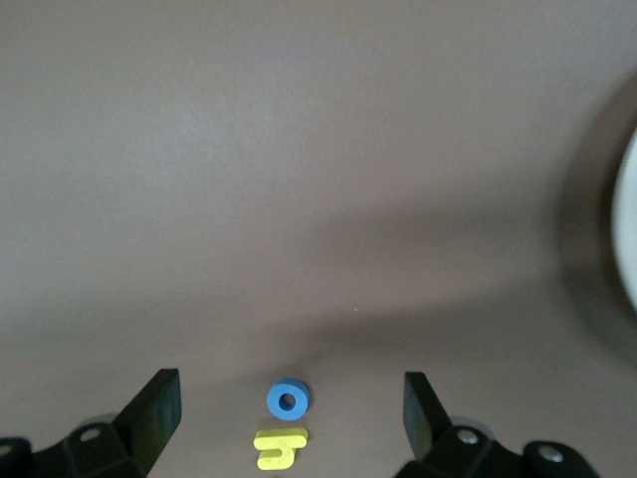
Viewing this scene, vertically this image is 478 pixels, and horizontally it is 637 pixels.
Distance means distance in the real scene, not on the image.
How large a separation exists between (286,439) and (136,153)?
0.641 feet

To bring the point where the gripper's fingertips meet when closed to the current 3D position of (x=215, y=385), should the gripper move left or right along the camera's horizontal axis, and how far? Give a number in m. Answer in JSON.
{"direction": "left", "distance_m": 0.056}

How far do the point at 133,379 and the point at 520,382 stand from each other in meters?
0.240

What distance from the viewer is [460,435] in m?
0.104

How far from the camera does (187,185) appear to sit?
0.225m

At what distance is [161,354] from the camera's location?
0.799ft

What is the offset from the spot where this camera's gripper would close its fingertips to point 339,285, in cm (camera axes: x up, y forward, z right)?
(3.4, 6.2, 2.2)

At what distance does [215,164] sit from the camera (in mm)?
222

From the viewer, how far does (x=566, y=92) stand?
19.8cm

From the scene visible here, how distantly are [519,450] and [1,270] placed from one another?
343mm

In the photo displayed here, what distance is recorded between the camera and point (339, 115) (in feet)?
0.692

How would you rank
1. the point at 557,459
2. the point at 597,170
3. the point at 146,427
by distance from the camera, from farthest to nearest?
the point at 597,170 > the point at 146,427 > the point at 557,459

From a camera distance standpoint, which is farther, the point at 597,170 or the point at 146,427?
the point at 597,170

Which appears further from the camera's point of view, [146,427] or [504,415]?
[504,415]

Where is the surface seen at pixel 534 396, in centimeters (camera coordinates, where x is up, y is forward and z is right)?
(-9.2, 22.5, 12.6)

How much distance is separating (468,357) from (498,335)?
0.021 m

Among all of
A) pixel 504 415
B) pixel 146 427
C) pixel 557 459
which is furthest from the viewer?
pixel 504 415

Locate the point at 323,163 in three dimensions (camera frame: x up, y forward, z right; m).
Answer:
(0.043, 0.216, 0.002)

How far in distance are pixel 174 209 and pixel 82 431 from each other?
0.471 ft

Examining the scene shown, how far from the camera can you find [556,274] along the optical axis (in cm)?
21.3

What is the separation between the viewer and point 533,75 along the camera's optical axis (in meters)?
0.199

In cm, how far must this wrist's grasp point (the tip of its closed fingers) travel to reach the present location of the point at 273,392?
7.9

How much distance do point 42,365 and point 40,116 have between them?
0.160 m

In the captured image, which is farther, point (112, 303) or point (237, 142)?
point (112, 303)

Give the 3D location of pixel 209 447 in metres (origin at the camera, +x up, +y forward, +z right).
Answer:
(-0.136, 0.251, -0.073)

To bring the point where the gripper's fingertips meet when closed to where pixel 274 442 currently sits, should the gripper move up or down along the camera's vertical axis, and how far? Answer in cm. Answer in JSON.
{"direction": "down", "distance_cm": 6.6}

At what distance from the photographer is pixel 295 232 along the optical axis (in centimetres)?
22.4
